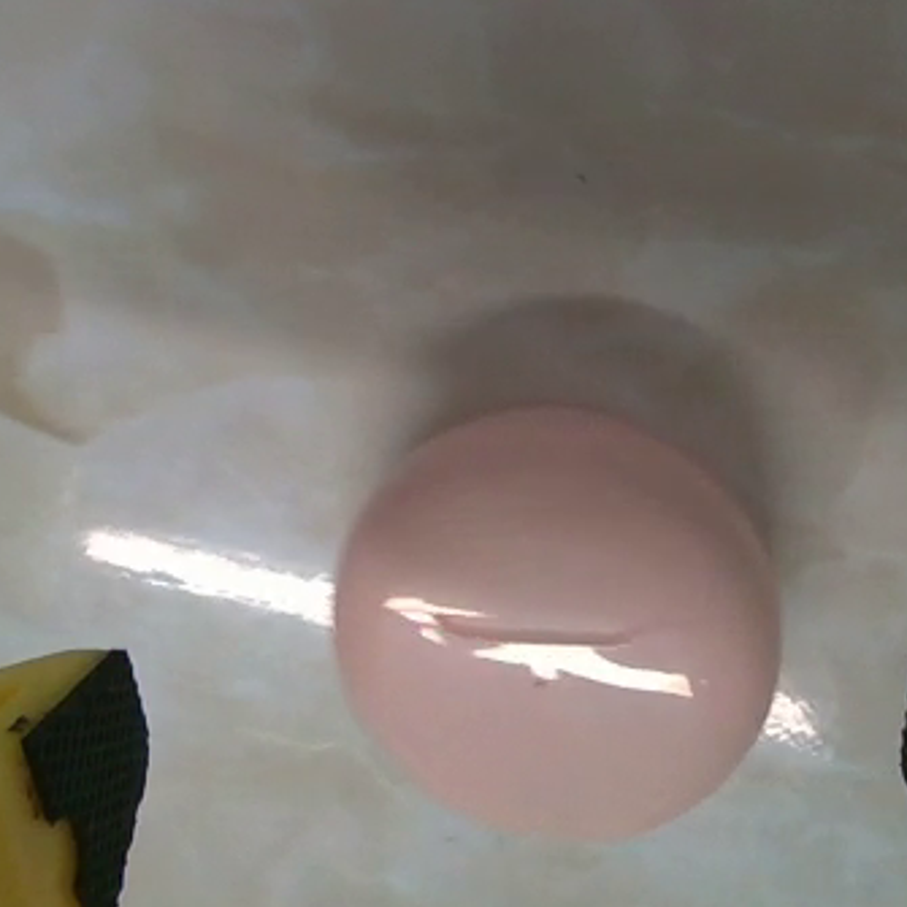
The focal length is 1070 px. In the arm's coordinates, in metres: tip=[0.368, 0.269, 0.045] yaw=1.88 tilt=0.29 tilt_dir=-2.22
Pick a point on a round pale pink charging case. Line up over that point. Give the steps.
Round pale pink charging case: at (556, 621)
Spot straight below the gripper: (555, 607)
Gap right in the picture ≈ 0.000 m
Gap up in the picture ≈ -0.002 m
Picture right, in the arm's axes = (cos(yaw), sin(yaw)) = (cos(1.88), sin(1.88)) = (-0.304, 0.953)
Picture up, in the arm's axes = (-sin(yaw), cos(yaw)) = (-0.953, -0.304)
Move = gap right × picture right + gap up × picture up = 0.000 × (-0.304, 0.953) + (-0.002) × (-0.953, -0.304) = (0.002, 0.001) m
Target = tip + move = (0.368, 0.269) + (0.002, 0.001) = (0.370, 0.270) m
Distance to move = √(0.002² + 0.001²) = 0.002 m
Lined up before the move (within 0.02 m)? 0.002 < 0.02, so yes
